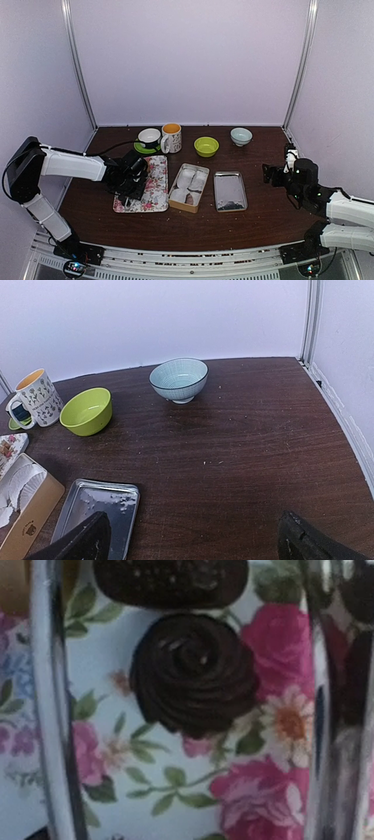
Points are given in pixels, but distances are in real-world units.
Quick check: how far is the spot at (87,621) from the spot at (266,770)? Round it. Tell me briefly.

Close to 6 cm.

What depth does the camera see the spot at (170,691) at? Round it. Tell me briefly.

9 cm, roughly.

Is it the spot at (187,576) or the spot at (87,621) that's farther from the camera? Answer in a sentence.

The spot at (87,621), it's more distant.

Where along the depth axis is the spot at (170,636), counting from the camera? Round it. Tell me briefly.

9 cm from the camera.

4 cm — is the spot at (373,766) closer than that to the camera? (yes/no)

No.

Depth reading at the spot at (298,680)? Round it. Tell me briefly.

Close to 10 cm.

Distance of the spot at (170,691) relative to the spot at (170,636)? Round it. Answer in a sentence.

I get 1 cm.

